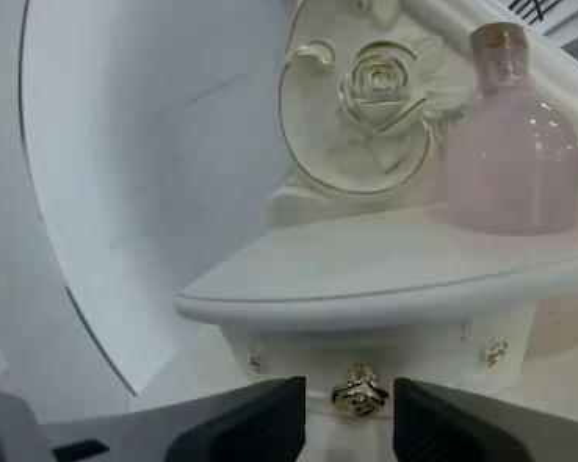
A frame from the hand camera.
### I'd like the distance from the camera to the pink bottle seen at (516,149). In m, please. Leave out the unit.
0.073

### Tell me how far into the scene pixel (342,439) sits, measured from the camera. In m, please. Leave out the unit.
0.094

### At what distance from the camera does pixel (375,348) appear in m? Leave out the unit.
0.092

